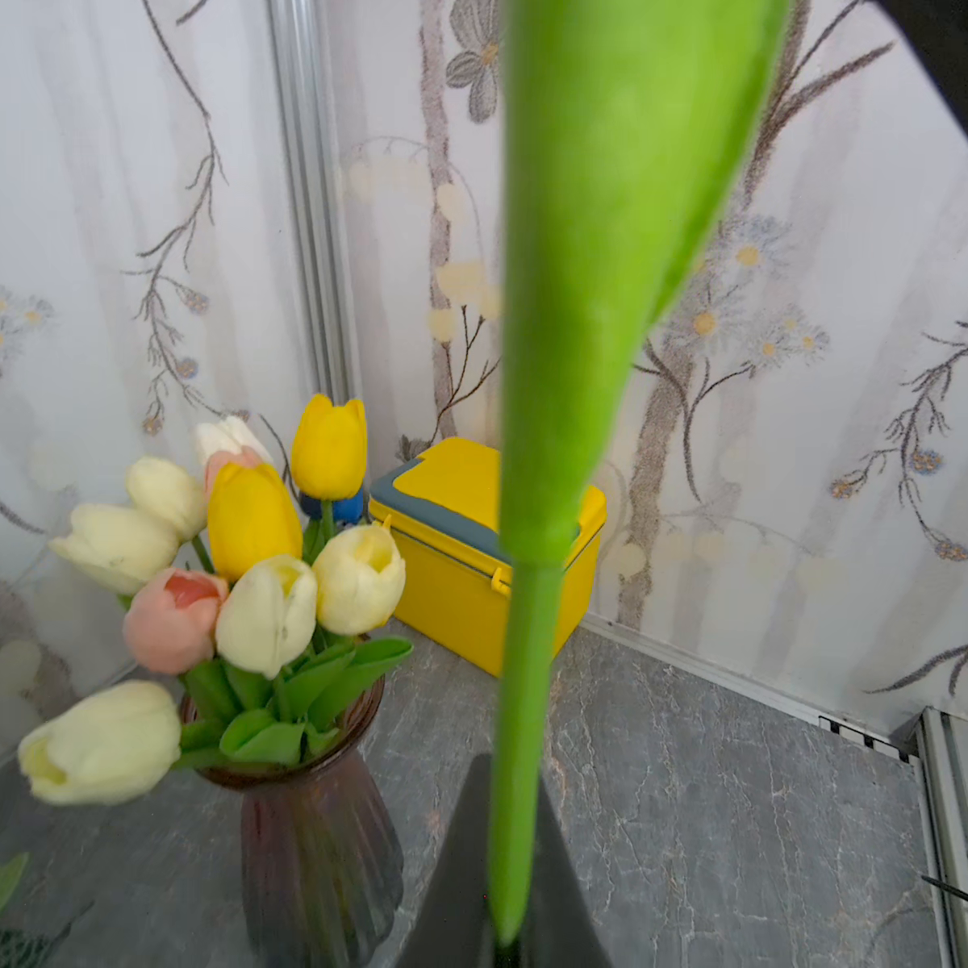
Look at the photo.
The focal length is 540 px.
Q1. Length of the straight line joining the yellow tulip at pixel (332, 428) and the vase at pixel (316, 828)? Use centimeters. Just the number.
A1. 20.3

Q2. As seen in the photo, which lies farther from the camera: the vase or the yellow tulip at pixel (332, 428)?
A2. vase

Q3. Can I get the width of the yellow tulip at pixel (332, 428)? Use centimeters. Just the number.
A3. 3.0

Q4. If I'm looking through this camera, how far away is the green stem at pixel (510, 771)? Use centimeters. Just the number.
A4. 6.2

